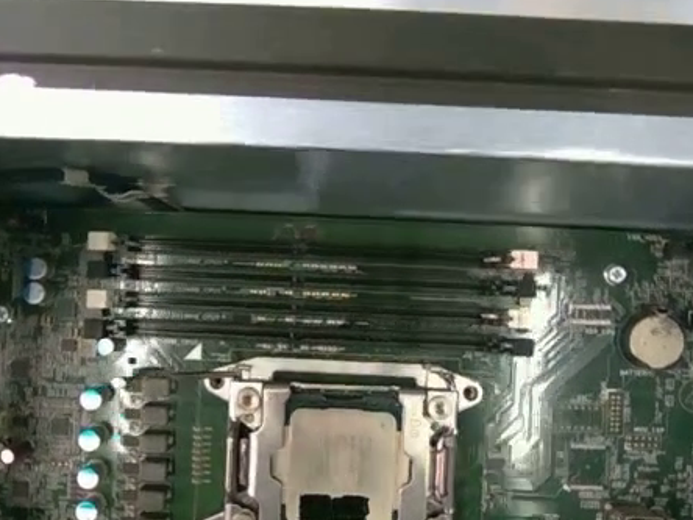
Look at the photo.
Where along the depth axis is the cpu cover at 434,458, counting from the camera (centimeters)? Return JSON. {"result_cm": 22.5}
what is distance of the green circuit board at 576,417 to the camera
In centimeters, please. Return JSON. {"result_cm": 23.6}
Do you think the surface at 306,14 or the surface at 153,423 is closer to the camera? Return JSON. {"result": "surface at 306,14"}
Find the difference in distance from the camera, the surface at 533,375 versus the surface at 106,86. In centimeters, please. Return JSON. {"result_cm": 15.5}
